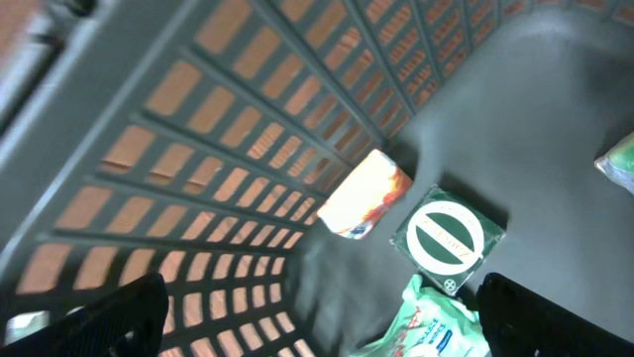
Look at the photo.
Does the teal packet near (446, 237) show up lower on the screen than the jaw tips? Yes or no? no
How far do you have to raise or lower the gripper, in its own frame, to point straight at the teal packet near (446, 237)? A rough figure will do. down by 77 mm
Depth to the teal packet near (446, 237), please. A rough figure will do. 248 mm
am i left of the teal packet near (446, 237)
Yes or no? yes
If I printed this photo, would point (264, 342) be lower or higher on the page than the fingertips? lower
